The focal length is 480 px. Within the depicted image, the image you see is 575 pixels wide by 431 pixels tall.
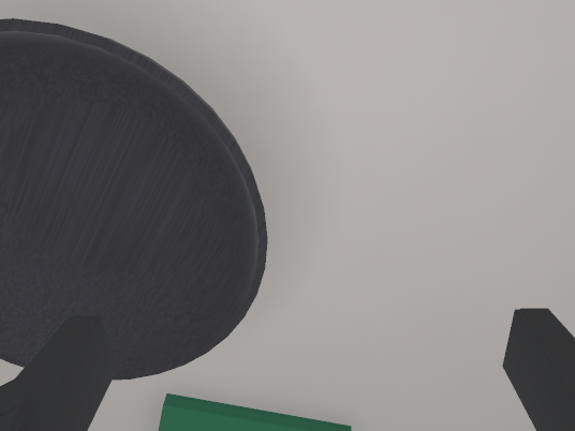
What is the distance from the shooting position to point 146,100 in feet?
0.538

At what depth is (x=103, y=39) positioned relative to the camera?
0.425 ft

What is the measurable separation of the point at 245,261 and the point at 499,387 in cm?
15.4

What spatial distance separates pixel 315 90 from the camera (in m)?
0.169

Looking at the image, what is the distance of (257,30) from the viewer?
16.1 centimetres

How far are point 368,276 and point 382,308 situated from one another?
0.019m

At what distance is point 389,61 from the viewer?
0.164m

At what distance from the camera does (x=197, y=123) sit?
0.160 meters

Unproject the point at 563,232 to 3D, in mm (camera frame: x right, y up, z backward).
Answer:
(115, -7, -193)

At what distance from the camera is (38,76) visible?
0.160m

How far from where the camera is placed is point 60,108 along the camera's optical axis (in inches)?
6.75

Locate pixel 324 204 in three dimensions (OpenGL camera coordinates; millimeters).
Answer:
(15, 4, -190)

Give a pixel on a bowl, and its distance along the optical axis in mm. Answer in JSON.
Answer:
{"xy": [56, 194], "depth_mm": 187}
